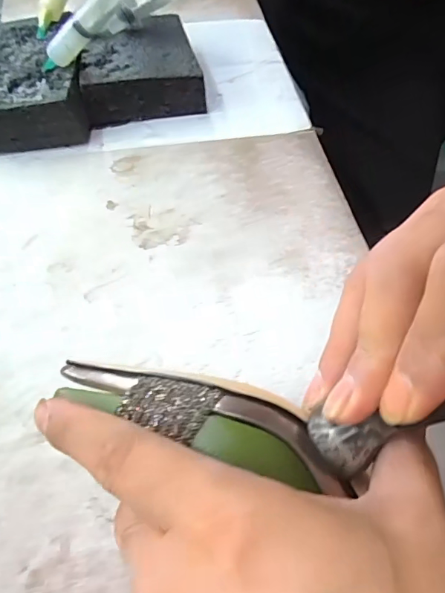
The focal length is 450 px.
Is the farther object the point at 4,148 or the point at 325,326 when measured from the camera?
the point at 4,148

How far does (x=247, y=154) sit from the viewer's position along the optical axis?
0.332 m

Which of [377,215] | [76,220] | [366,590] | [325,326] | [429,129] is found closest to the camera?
[366,590]

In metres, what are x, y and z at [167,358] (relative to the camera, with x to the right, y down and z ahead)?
(-0.029, 0.034, 0.250)

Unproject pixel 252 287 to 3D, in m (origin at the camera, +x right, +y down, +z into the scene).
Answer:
(0.019, -0.005, 0.266)

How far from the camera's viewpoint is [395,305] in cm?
13.6

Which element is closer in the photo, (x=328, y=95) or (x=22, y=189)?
(x=22, y=189)

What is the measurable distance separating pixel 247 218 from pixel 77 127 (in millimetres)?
145

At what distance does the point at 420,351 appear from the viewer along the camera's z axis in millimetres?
121

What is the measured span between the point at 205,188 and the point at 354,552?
0.845 feet

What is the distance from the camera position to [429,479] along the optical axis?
13.2 cm

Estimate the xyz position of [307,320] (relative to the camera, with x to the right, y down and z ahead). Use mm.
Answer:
(49, 14, 251)

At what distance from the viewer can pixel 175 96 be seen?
1.146 feet

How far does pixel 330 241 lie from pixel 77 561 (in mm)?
215

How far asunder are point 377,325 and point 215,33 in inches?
15.29

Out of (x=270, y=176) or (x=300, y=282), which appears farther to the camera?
(x=270, y=176)

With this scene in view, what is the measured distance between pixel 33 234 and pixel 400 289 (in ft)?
0.814

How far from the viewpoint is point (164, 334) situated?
258mm

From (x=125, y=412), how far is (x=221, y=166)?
218 millimetres

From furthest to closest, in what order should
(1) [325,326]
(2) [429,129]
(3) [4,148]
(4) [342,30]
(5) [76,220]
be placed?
(2) [429,129]
(4) [342,30]
(3) [4,148]
(5) [76,220]
(1) [325,326]

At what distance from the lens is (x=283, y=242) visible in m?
0.283

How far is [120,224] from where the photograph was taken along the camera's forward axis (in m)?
0.307

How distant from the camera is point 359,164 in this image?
79.0 cm
